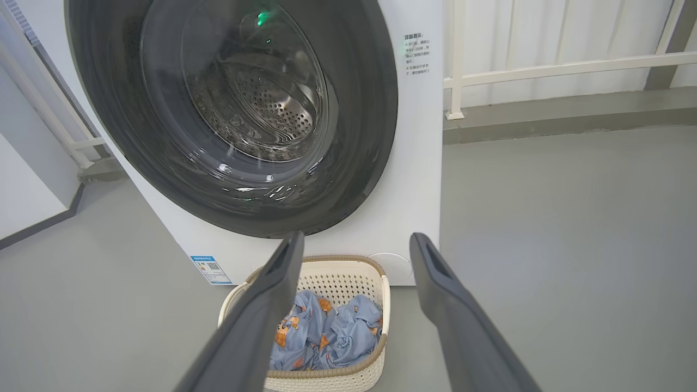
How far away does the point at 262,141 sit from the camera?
19.20 inches

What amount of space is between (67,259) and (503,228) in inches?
56.81

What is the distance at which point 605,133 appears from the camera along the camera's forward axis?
998 millimetres

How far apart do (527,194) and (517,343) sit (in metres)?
0.474

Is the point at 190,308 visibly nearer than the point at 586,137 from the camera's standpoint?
Yes

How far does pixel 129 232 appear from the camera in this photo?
101.1 centimetres

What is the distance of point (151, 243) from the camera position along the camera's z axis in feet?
3.046

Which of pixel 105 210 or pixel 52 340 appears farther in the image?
pixel 105 210

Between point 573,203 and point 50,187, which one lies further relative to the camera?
point 50,187

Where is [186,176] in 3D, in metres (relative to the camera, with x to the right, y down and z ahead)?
(-0.284, -0.033, 0.476)

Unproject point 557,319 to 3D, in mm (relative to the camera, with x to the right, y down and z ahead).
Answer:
(386, 231, 487)

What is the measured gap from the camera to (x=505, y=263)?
2.002 feet

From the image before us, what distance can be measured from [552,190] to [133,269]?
1.292m

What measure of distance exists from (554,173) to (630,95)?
664mm

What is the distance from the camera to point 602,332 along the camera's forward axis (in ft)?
1.490

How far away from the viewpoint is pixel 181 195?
0.486 meters

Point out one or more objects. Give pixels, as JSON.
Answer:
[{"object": "white wall", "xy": [27, 185]}]

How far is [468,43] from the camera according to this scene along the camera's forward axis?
1.062 meters
